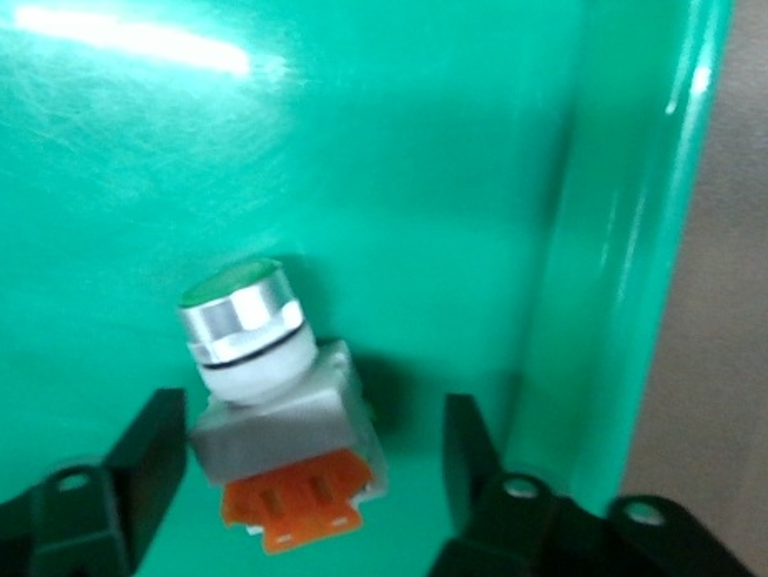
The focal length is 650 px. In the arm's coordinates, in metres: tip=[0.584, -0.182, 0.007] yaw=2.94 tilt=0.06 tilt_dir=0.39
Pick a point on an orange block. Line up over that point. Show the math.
Orange block: at (270, 421)
Where the gripper would land: (313, 447)
Offset right in the image ≈ -0.008 m
Offset up in the image ≈ 0.017 m
Image right, in the arm's axes = (cos(yaw), sin(yaw)) = (cos(2.94), sin(2.94)) = (-0.980, 0.200)
Image up, in the arm's axes = (-sin(yaw), cos(yaw)) = (-0.200, -0.980)
Move = offset right × image right + offset up × image up = -0.008 × (-0.980, 0.200) + 0.017 × (-0.200, -0.980) = (0.004, -0.018) m
Goal = tip + move = (0.584, -0.182) + (0.004, -0.018) = (0.588, -0.200) m
Distance to move = √(0.004² + (-0.018)²) = 0.018 m
Lined up before the move (within 0.02 m)? 0.018 < 0.02, so yes
